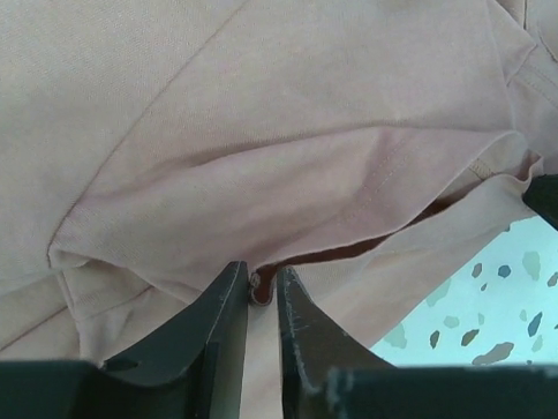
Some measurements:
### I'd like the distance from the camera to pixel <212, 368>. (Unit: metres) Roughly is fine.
0.07 m

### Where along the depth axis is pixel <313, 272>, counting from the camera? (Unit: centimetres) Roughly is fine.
16 cm

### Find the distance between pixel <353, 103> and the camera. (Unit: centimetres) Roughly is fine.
18 cm

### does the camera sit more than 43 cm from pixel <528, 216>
No

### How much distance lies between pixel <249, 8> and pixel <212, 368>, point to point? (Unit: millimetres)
123 mm

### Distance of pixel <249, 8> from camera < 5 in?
No

